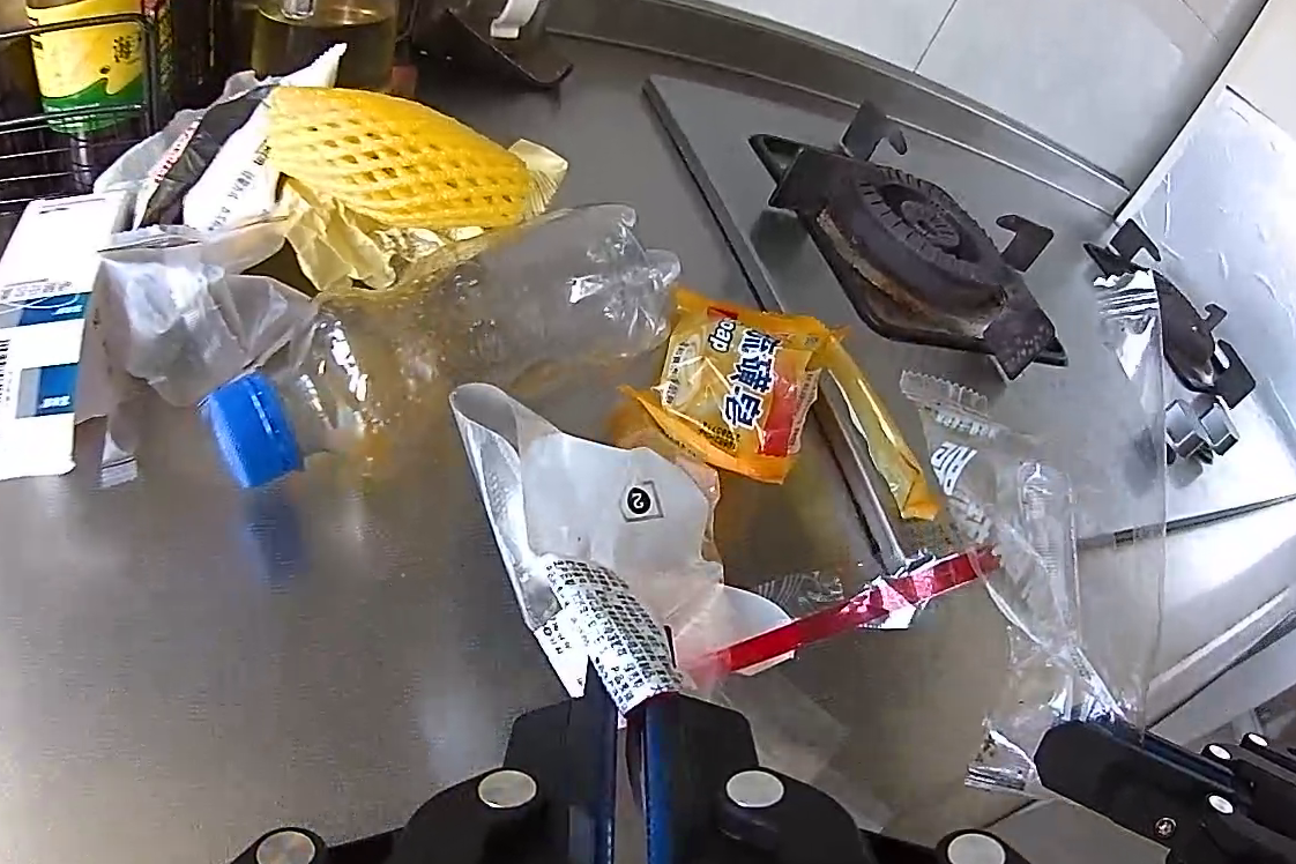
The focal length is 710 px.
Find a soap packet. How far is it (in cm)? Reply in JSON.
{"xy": [731, 397], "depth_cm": 24.8}
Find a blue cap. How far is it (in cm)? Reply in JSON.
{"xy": [250, 430], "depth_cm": 16.8}
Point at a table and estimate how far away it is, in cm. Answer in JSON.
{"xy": [53, 652], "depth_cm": 14.8}
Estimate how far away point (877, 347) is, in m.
0.336
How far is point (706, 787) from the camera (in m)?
0.082
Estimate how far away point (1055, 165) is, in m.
0.712
